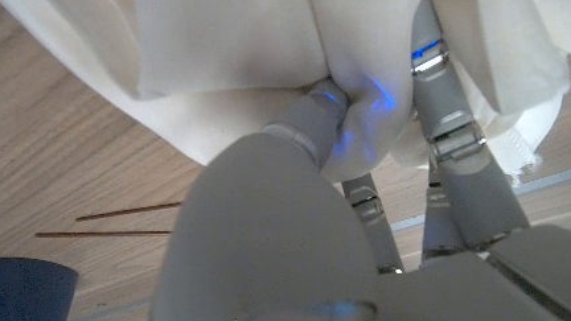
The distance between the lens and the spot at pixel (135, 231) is 20.7 cm.
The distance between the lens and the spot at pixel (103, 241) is 21.4 cm.
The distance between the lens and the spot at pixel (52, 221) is 19.3 cm.
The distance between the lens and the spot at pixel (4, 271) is 23.4 cm.
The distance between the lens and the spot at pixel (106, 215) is 19.1 cm.
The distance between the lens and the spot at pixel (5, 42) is 11.3 cm.
